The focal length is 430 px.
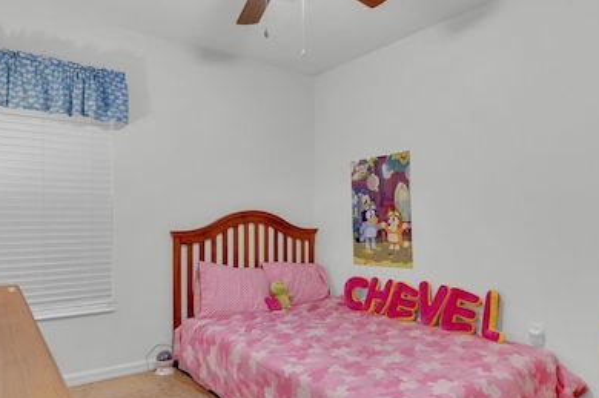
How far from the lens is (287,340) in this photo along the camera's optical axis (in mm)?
2563

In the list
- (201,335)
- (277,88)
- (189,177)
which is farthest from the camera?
(277,88)

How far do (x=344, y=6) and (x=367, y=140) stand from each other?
114 centimetres

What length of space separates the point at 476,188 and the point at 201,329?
83.6 inches

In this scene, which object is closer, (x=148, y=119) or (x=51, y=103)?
(x=51, y=103)

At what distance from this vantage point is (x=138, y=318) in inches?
123

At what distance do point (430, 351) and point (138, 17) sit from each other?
2.91 metres

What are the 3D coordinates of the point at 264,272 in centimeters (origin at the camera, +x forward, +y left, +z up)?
(360, 31, -63)

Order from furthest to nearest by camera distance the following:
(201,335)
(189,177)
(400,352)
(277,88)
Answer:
(277,88) → (189,177) → (201,335) → (400,352)

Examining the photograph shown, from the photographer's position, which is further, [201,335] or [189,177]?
[189,177]

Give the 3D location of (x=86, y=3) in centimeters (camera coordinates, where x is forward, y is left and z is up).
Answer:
(286, 144, 131)

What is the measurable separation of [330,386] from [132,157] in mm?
2233

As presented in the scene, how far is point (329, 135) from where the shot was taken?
4197 millimetres

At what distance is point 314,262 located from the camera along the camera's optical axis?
13.7ft

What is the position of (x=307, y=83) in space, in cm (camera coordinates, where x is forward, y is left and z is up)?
(437, -6, 112)

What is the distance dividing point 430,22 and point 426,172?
1.08 m

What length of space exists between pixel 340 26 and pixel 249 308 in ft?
7.27

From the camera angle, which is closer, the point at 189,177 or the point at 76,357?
the point at 76,357

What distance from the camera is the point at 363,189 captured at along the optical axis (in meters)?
3.81

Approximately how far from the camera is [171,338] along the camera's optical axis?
3272mm

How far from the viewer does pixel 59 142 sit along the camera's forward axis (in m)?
2.88

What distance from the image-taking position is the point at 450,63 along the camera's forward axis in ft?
10.8

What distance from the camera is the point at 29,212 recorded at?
8.92ft
